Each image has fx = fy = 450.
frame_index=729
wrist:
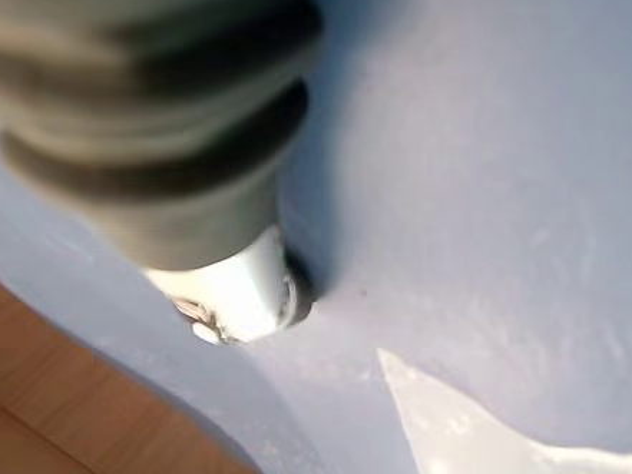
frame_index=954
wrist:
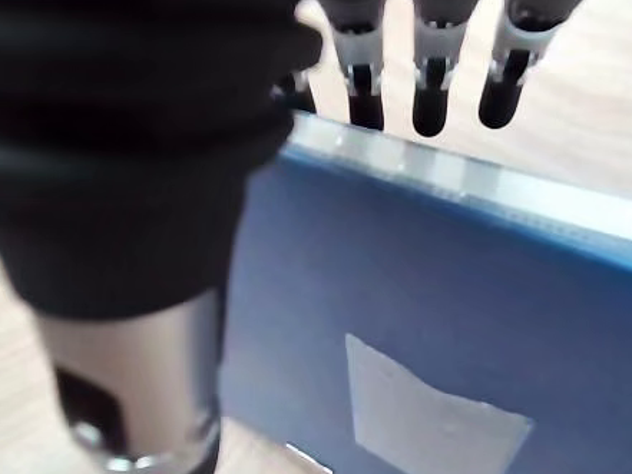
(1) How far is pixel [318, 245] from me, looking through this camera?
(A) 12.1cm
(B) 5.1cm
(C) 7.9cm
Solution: A
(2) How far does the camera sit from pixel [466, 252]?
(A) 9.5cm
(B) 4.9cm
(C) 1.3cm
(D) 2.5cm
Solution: A
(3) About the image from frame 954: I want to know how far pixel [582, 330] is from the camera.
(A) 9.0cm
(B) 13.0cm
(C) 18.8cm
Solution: A
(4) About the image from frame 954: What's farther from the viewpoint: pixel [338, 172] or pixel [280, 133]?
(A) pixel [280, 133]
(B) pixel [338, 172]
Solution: B
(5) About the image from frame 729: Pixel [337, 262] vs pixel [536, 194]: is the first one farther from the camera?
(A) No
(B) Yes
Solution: B
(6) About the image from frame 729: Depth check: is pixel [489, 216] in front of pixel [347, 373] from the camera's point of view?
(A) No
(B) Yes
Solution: B
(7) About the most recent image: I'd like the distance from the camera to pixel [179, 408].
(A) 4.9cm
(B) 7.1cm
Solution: B
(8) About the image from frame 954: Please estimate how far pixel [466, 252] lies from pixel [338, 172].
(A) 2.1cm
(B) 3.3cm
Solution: B
